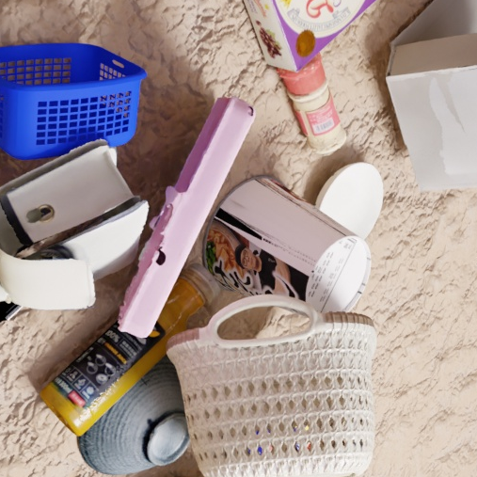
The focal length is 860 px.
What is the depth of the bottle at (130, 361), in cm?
78.1
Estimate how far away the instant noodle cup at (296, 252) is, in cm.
82.6
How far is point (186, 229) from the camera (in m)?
0.694
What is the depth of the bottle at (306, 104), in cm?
83.3
